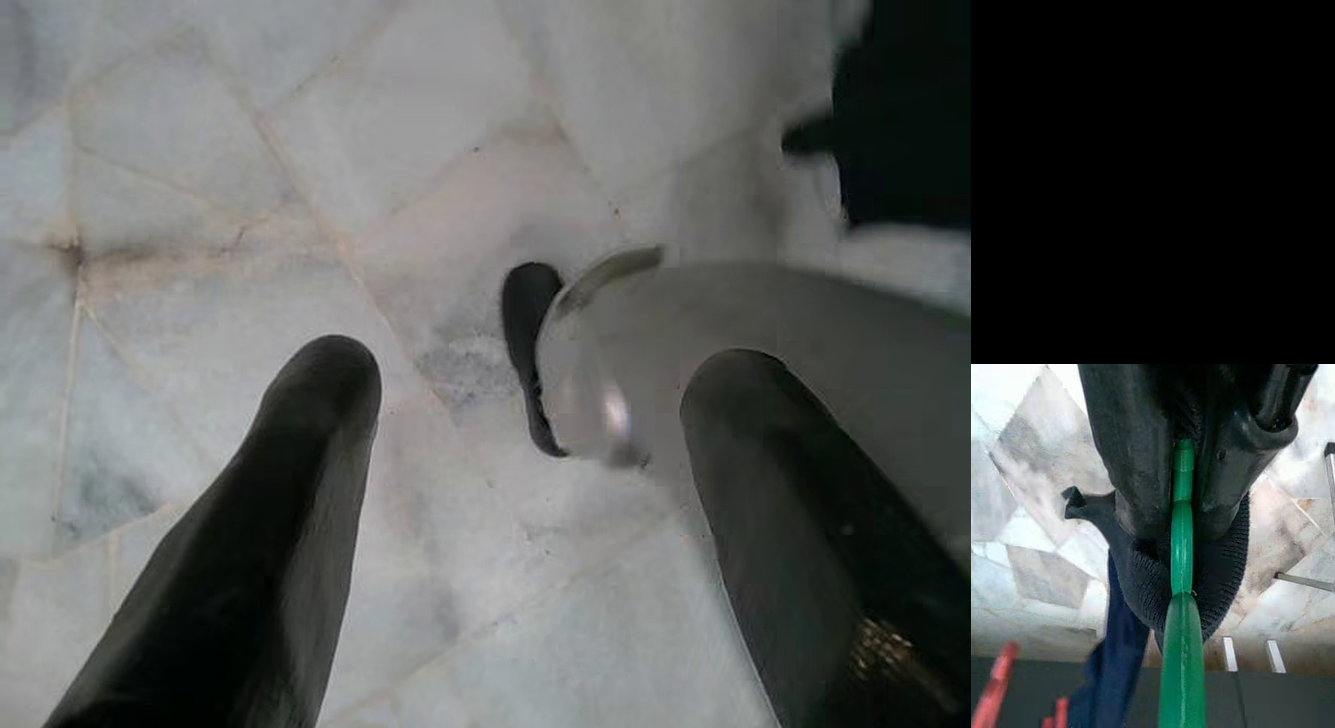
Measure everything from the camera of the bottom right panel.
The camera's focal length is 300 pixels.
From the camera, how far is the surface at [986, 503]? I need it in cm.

94.1 centimeters

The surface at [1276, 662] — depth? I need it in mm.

1138 millimeters

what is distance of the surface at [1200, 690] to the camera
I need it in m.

0.060 meters

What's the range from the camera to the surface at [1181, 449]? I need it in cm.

7.1 centimeters

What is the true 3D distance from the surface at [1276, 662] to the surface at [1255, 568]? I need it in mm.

413 millimeters

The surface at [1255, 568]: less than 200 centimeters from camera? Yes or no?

yes

